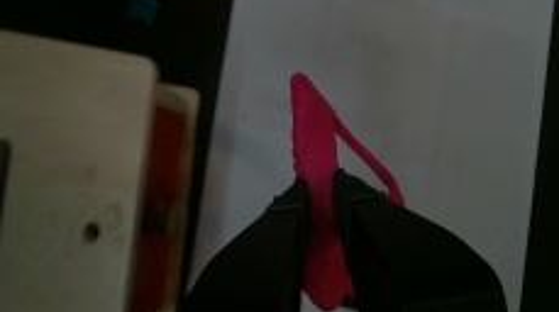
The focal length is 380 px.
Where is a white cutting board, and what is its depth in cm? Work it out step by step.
Location: (435, 57)
Edges: (229, 34), (543, 81)
Span in the image = sqrt((543 - 229)**2 + (81 - 34)**2) = 317 px
Actual span ~ 26.8 cm
Depth = focal length * actual span / span in the image = 380 * 26.8 / 317 = 32.1 cm
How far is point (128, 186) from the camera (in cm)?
20.8
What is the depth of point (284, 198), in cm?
12.1
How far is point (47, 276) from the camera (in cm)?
20.4
